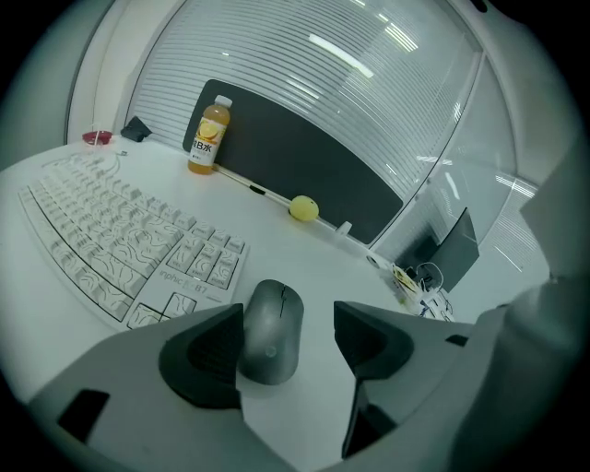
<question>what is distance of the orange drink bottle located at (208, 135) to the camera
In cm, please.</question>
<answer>23.6 cm, roughly.</answer>
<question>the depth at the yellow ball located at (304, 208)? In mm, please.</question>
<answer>It's about 363 mm away.</answer>
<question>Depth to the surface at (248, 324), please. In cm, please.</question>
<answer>Around 10.8 cm.</answer>
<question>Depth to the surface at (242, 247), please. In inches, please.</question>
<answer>Roughly 7.3 in from the viewpoint.</answer>
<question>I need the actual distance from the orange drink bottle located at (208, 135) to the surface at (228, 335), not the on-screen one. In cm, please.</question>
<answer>Roughly 35.6 cm.</answer>
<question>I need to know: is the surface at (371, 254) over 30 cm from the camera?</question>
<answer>Yes.</answer>
